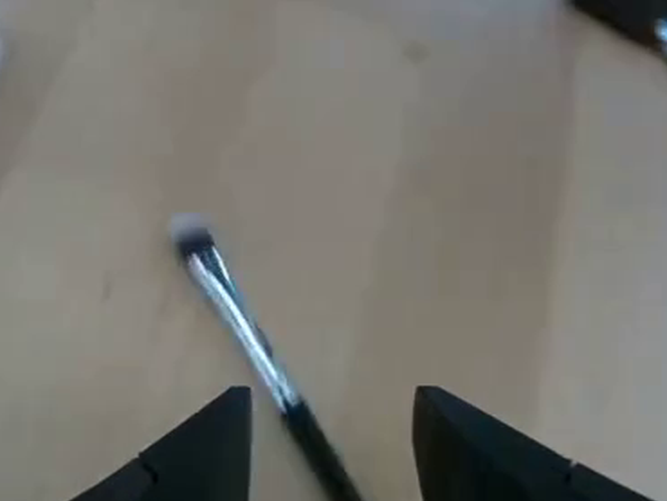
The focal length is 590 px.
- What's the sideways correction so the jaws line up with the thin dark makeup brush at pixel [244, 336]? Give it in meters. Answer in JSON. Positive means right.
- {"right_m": -0.015}
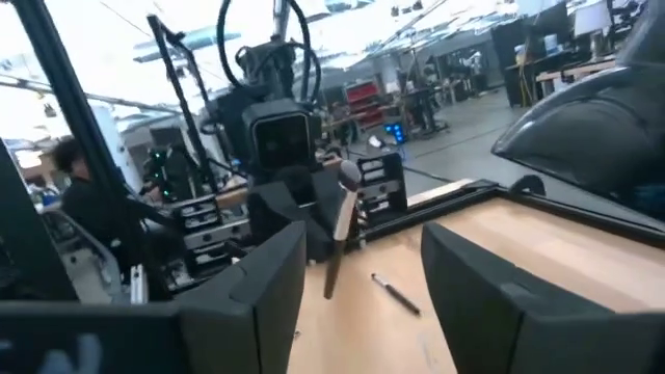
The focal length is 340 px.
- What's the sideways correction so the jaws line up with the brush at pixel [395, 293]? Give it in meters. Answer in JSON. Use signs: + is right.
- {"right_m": 0.082}
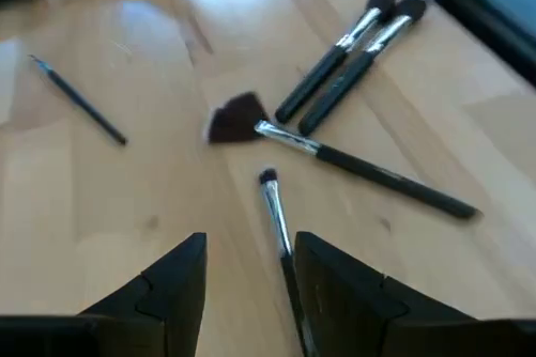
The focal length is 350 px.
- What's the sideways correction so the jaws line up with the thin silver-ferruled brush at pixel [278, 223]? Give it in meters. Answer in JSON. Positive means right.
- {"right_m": 0.019}
